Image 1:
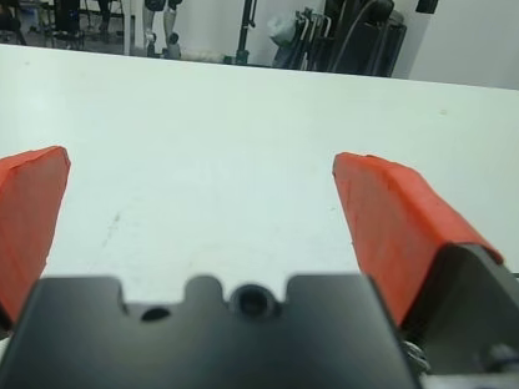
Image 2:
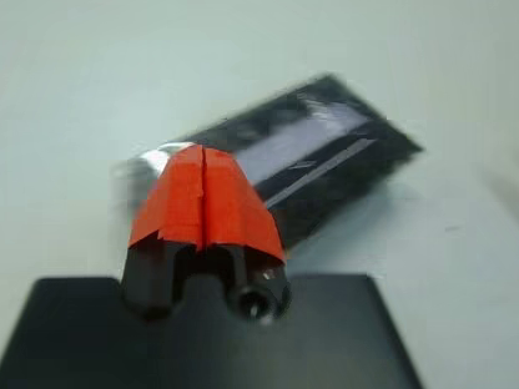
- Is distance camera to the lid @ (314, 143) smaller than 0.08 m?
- no
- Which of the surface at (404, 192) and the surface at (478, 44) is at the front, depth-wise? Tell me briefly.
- The surface at (404, 192).
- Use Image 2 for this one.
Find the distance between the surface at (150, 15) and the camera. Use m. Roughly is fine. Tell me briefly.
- Estimated at 0.2 m.
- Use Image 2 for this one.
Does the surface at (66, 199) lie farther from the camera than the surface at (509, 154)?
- no
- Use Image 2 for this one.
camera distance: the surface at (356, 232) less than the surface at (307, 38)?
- yes
